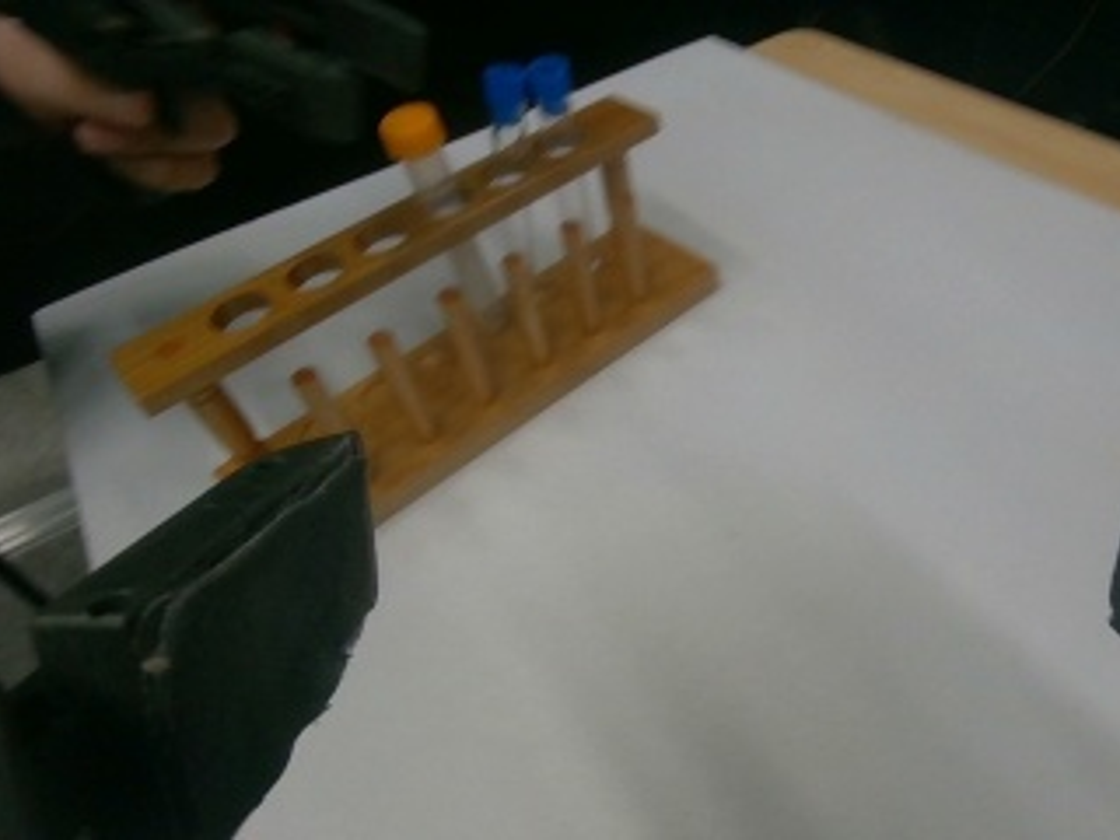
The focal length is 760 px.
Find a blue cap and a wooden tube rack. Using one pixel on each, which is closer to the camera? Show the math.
Blue cap: at (502, 75), depth ~ 30.2 cm
Wooden tube rack: at (449, 393), depth ~ 33.9 cm
Comparison: 30.2 < 33.9
Closer: blue cap
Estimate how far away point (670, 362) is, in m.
0.359
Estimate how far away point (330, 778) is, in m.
0.243
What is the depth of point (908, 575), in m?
0.272
